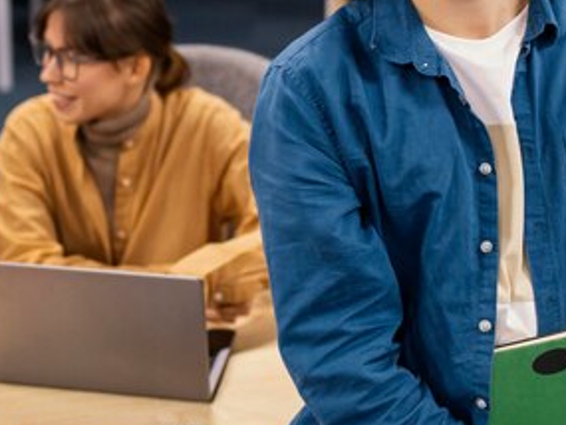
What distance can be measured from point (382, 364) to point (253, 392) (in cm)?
64

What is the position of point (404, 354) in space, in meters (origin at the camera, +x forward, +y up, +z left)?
(1.39, -0.14, -0.12)

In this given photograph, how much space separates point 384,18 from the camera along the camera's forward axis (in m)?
1.35

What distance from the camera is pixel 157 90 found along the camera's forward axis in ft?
8.17

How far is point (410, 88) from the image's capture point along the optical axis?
4.36 feet

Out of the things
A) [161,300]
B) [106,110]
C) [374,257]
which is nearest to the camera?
[374,257]

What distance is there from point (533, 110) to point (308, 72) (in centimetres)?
23

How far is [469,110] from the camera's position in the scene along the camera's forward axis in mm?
1336

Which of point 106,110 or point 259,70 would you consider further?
point 259,70

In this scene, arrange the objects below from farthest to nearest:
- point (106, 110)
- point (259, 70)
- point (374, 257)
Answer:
1. point (259, 70)
2. point (106, 110)
3. point (374, 257)

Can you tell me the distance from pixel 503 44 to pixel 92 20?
1.12 meters

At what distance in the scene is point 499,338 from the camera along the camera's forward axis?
1.38 meters

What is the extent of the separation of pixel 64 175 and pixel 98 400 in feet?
2.12

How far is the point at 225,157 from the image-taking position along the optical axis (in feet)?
8.09

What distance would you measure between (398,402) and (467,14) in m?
0.39

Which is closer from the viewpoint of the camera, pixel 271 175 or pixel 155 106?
pixel 271 175

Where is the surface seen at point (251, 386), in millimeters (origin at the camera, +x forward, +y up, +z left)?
(1951, -250, 46)

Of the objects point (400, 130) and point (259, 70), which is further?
point (259, 70)

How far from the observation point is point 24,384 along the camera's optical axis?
6.37 ft

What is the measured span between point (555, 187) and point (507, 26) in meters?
0.17

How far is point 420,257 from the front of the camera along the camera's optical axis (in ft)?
4.38

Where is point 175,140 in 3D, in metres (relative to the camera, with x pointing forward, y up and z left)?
(2.45, 0.13, 0.20)

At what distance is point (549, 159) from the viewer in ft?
4.47
